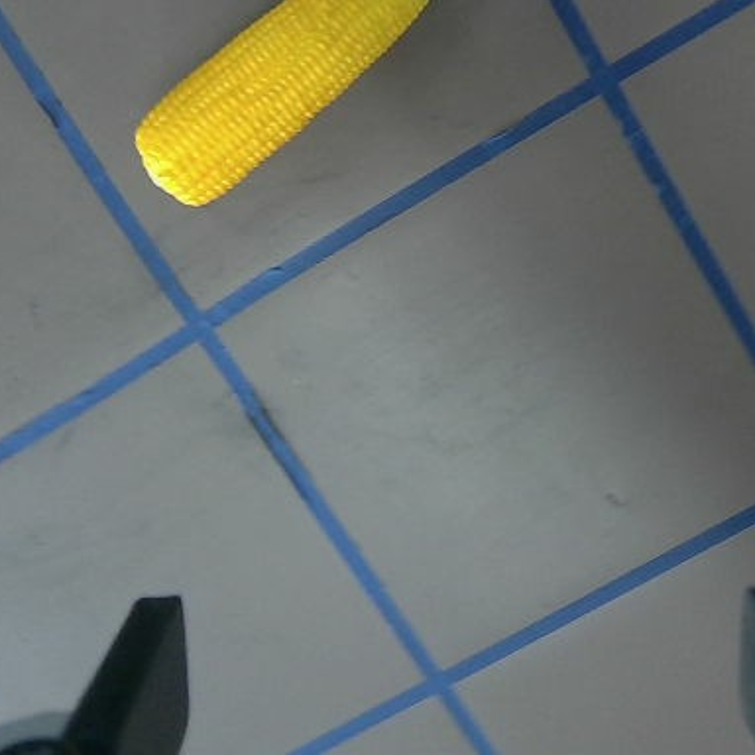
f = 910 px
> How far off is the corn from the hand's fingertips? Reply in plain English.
The straight-line distance between the gripper tips and the corn is 0.294 m.
